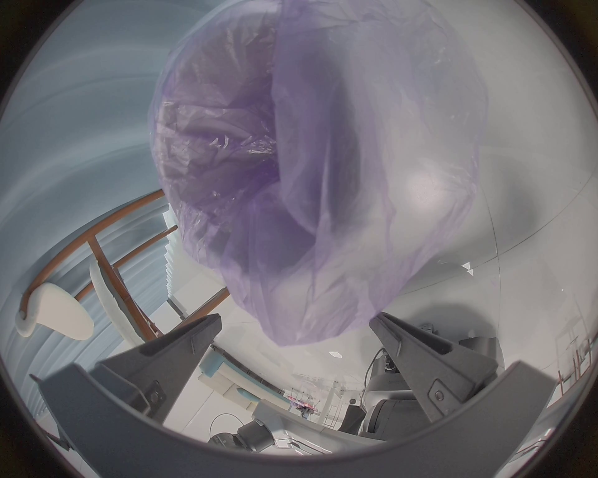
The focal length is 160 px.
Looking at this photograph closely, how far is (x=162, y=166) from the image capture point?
5.55 inches

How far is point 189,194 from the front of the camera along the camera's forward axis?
0.166 m

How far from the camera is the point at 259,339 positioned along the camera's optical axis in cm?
105.7

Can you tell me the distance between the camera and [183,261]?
3.015 feet

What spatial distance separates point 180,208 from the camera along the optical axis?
6.46 inches

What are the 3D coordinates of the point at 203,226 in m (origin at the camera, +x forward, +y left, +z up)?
(0.168, 0.108, 0.015)

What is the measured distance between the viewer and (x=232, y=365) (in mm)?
2467

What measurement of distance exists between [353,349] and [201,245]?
72.4 cm

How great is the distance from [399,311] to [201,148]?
0.566 m

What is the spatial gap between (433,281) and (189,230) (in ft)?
1.596

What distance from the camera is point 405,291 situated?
14.13 inches

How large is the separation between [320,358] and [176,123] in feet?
3.447

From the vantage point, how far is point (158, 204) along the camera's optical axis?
1.817 feet

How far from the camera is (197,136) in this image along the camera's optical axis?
0.144m

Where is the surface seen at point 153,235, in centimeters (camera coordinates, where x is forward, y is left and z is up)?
(63.7, 72.7, 1.7)

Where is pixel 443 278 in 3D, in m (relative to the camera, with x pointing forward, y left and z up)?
(0.295, -0.341, -0.094)
